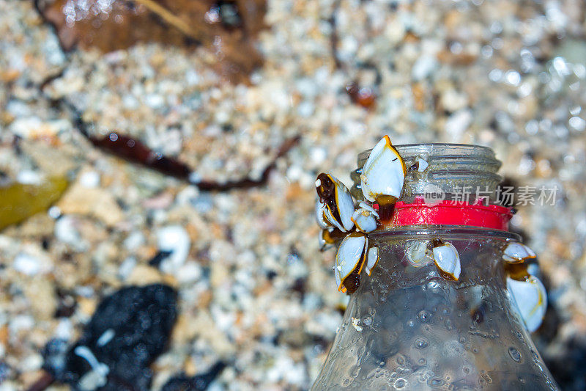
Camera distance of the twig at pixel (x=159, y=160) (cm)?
~19.7 centimetres
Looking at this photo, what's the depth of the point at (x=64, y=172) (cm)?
~19.1 centimetres
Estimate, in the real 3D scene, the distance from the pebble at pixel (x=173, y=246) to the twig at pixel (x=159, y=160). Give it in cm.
~2.6 centimetres
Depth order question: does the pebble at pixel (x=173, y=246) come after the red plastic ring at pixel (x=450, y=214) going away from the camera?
yep
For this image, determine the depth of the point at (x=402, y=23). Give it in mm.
~206 millimetres
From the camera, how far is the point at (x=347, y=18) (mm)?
~206 millimetres
